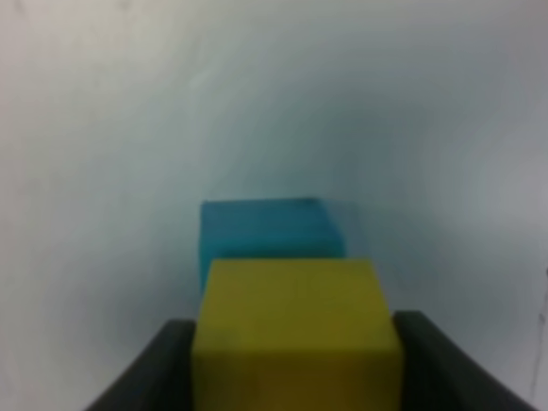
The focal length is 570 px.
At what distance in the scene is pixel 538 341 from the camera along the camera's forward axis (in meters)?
0.217

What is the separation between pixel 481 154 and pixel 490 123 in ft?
0.035

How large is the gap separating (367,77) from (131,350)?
0.120 meters

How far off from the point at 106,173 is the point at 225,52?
0.175ft

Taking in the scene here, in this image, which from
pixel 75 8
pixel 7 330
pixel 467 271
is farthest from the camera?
pixel 467 271

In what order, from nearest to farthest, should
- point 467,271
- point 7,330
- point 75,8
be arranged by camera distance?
point 75,8 < point 7,330 < point 467,271

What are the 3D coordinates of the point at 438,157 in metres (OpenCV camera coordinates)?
(0.056, -0.016, 0.196)

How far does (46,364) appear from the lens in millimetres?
194

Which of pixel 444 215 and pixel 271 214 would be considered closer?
pixel 271 214

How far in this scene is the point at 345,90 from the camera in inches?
7.30

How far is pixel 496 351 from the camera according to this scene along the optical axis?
0.706 ft

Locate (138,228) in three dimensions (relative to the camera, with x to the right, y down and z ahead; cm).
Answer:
(-4.4, 0.8, 18.7)

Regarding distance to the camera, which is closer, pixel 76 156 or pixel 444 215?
pixel 76 156

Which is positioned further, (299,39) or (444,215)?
(444,215)

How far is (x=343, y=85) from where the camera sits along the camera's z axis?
18.5 cm

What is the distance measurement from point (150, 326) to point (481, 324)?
12.0 cm

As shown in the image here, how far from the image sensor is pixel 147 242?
0.620 ft

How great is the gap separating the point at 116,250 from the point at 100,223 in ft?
0.033

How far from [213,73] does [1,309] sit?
0.102 metres

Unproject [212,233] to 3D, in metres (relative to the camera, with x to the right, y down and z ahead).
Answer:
(-0.017, 0.008, 0.163)

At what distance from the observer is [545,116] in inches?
7.77

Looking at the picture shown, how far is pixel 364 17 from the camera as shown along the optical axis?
0.592 feet

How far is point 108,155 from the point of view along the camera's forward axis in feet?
0.591
